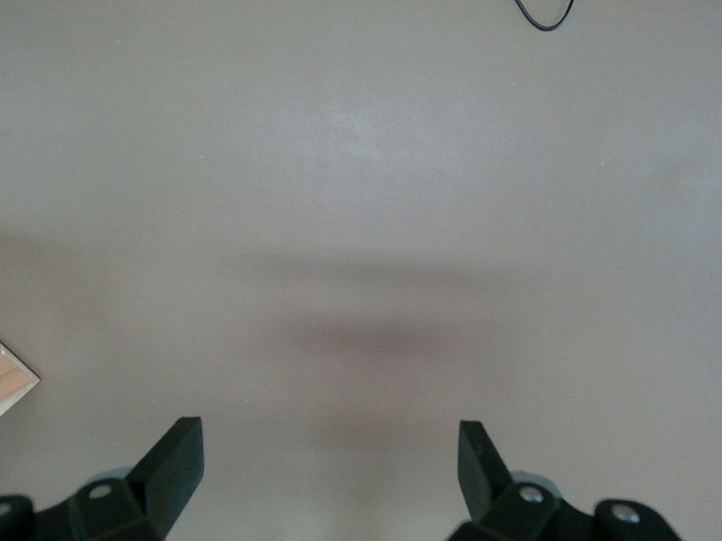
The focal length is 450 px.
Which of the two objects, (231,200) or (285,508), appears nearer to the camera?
(231,200)

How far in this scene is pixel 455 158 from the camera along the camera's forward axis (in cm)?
54.8

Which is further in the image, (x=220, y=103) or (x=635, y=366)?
(x=635, y=366)

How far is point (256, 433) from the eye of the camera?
0.62 metres

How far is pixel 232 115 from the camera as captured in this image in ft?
1.76

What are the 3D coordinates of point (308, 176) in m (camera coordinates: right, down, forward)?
(-0.073, -0.112, 0.551)

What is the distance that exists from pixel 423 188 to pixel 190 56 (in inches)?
12.46

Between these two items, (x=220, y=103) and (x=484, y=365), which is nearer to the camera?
(x=220, y=103)

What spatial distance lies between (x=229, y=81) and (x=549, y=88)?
1.248ft

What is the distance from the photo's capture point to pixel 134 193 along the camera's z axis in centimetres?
55.6

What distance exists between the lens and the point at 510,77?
1.750 feet

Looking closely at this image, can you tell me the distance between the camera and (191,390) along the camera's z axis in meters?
0.60

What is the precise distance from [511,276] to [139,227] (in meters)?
0.48

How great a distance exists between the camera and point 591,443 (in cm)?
62.2

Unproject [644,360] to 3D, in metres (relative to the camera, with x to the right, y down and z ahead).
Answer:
(0.367, 0.123, 0.598)

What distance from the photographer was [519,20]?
0.53 meters

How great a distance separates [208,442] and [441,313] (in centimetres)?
40.8

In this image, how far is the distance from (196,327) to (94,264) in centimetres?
15.0

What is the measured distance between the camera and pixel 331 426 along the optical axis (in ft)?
2.02

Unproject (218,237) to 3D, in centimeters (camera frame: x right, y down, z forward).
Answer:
(-18.9, -3.8, 56.6)

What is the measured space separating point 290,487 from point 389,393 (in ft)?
0.64
